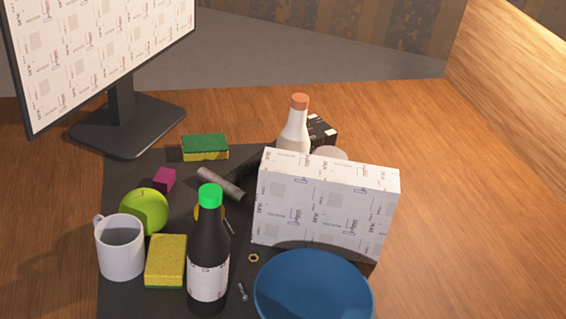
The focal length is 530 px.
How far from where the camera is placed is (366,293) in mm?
819

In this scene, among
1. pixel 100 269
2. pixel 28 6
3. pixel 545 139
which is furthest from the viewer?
pixel 545 139

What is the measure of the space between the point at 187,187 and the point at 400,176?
1.466 feet

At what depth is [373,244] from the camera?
0.887m

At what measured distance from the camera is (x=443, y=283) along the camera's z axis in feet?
2.962

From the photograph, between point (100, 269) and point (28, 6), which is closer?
point (28, 6)

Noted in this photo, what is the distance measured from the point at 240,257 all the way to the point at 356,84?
68.6cm

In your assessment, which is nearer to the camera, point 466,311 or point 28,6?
point 28,6

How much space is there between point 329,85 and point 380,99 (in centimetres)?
13.8

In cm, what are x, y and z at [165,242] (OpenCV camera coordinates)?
(-19.2, 13.6, 86.3)

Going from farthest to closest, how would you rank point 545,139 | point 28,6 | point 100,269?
point 545,139 > point 100,269 > point 28,6

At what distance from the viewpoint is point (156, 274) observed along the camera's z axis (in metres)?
0.811

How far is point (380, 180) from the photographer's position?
0.833 m

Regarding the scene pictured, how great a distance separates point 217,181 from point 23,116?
349mm

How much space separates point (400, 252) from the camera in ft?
3.107

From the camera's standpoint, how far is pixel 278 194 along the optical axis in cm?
84.7

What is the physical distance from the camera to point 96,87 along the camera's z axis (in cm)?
99.2

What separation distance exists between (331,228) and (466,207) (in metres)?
0.345

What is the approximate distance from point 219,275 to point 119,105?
1.693ft

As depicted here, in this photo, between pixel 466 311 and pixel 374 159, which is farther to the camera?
pixel 374 159

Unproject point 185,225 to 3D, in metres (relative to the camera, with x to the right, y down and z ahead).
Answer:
(-0.174, 0.117, 0.940)

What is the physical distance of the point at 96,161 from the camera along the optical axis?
3.437 ft

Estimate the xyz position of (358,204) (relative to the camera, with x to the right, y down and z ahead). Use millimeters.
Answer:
(120, 71, 836)
